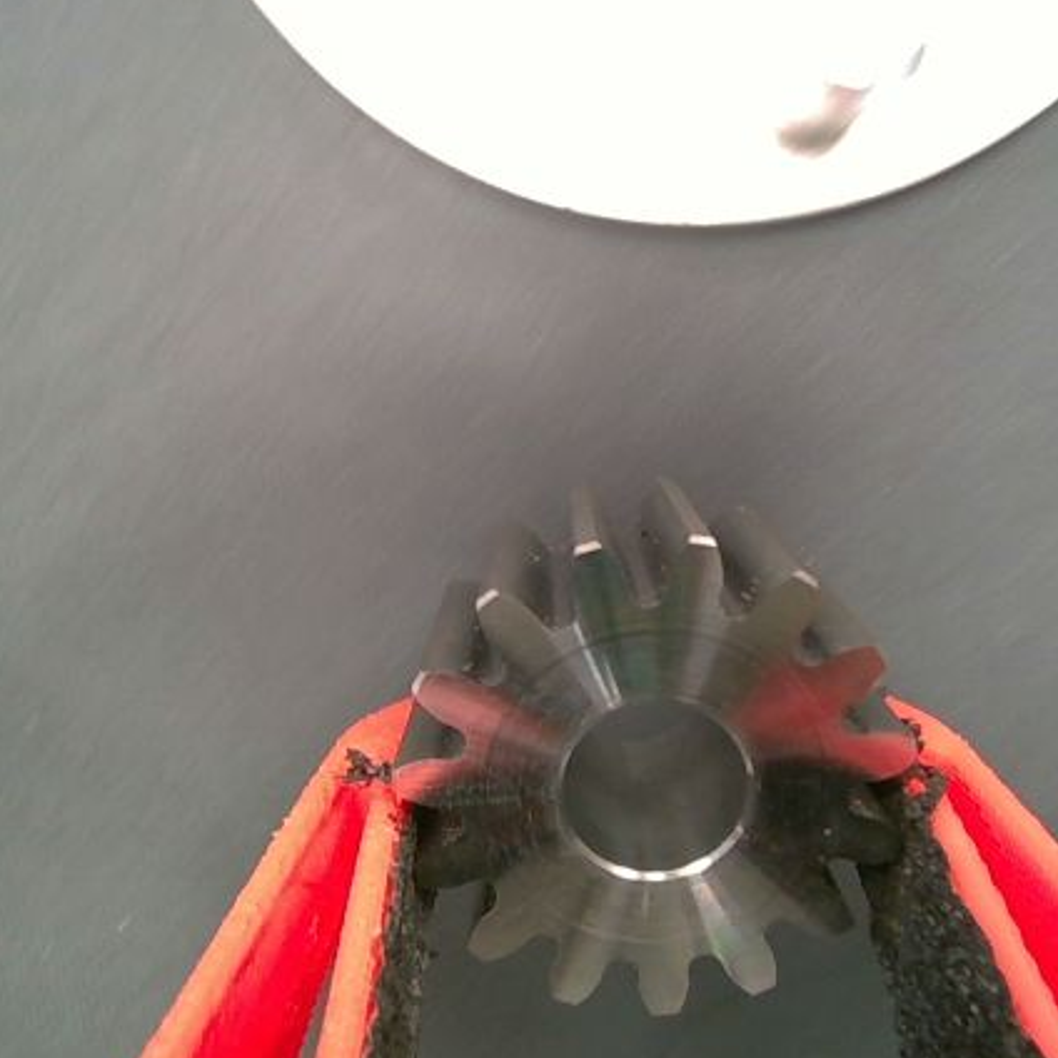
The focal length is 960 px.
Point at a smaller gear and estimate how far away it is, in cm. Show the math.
Position in the image: (657, 749)
Edges: (495, 563), (771, 924)
Apparent size = sqrt((771 - 495)^2 + (924 - 563)^2) = 454 px
True size: about 3.7 cm
Distance from the camera = focal length * true size / apparent size = 960 * 3.7 / 454 = 7.8 cm
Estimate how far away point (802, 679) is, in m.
0.07
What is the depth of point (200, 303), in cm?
12.9
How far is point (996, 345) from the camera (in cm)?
12.9
